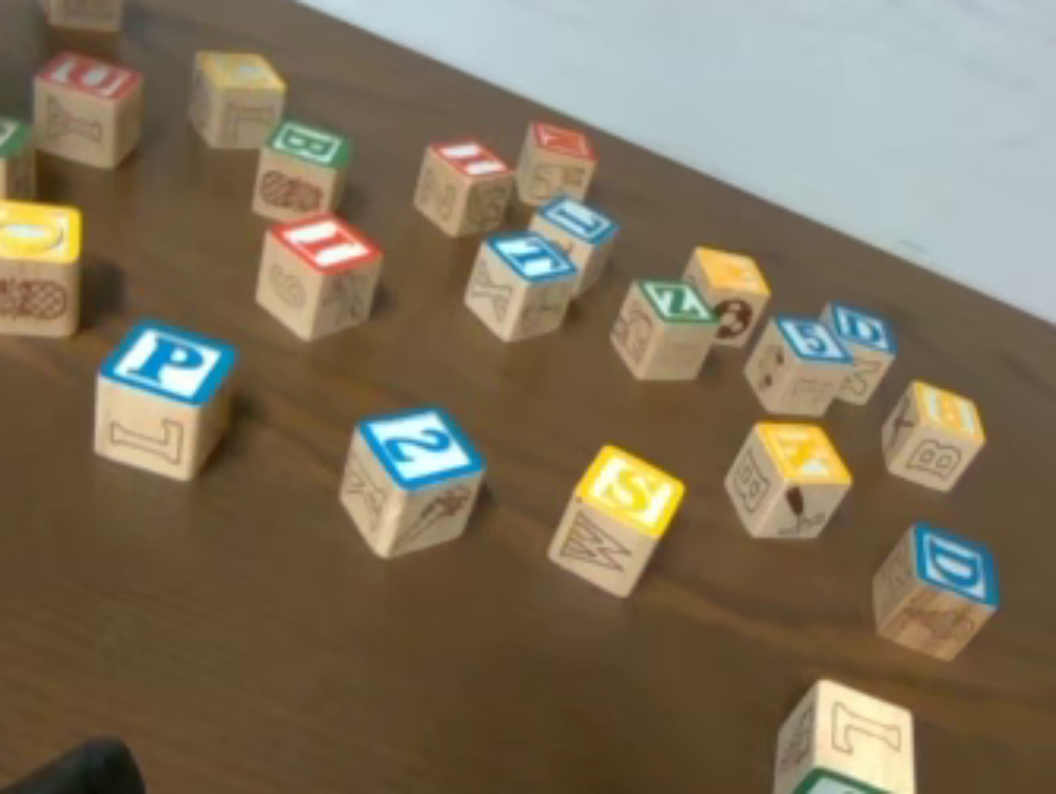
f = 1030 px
**Question:** Quick check: the yellow-faced cube near (x=627, y=498) wider than 50 mm?
[A] No
[B] Yes
**Answer:** A

**Question:** Find the distance between the pale-sided cube near (x=845, y=773) and the camera.
[A] 435 mm
[B] 269 mm
[C] 704 mm
**Answer:** B

**Question:** Quick question, how long is the yellow-faced cube near (x=627, y=498)?
[A] 42 mm
[B] 19 mm
[C] 28 mm
**Answer:** A

**Question:** How far is the yellow-faced cube near (x=627, y=498) to the pale-sided cube near (x=845, y=773)?
[A] 60 mm
[B] 103 mm
**Answer:** B

**Question:** How far back from the lens is the yellow-faced cube near (x=627, y=498)?
[A] 319 mm
[B] 499 mm
**Answer:** A

